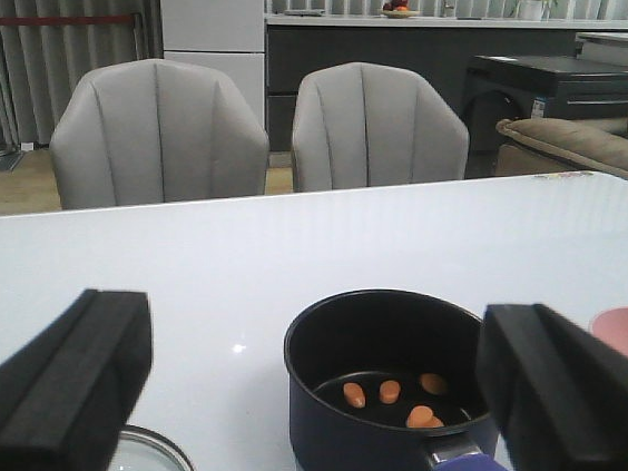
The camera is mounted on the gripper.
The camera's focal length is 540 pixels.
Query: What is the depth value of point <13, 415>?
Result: about 7.3 cm
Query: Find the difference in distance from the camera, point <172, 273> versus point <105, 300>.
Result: about 58.7 cm
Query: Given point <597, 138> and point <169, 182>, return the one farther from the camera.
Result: point <597, 138>
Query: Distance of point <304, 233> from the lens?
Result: about 80.6 cm
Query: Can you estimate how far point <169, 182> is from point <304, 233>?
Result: about 59.9 cm
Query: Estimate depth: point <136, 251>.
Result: about 73.9 cm
